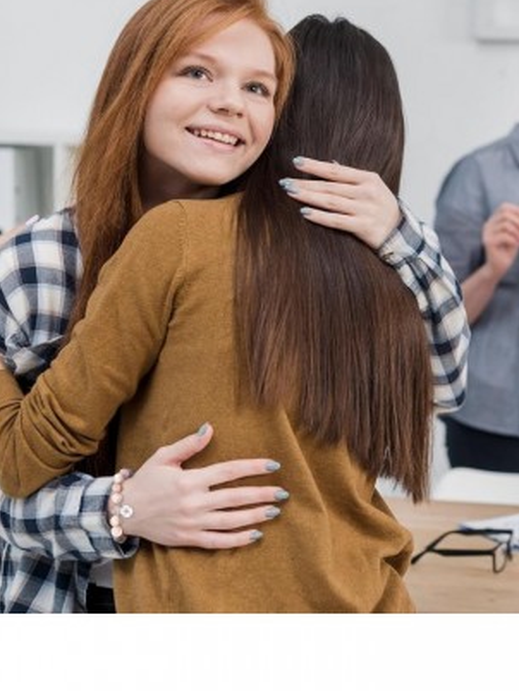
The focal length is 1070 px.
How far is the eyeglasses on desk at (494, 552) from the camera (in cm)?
164.5
